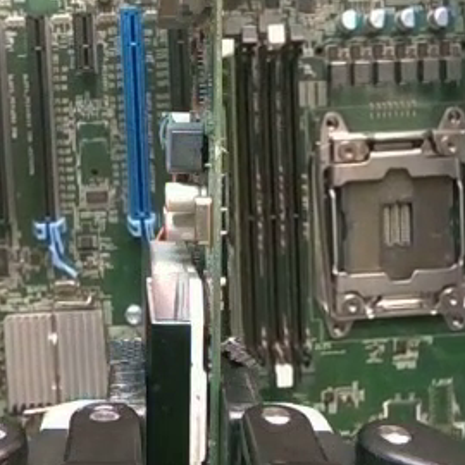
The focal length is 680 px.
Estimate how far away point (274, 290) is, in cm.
30.6
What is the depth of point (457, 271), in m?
0.306
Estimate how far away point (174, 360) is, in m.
0.124
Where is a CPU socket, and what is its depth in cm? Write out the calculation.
Location: (395, 195)
Edges: (392, 134), (399, 316)
Size in pixels = sqrt((399 - 392)**2 + (316 - 134)**2) = 182 px
Physical size ~ 8.3 cm
Depth = focal length * physical size / size in pixels = 680 * 8.3 / 182 = 31.0 cm
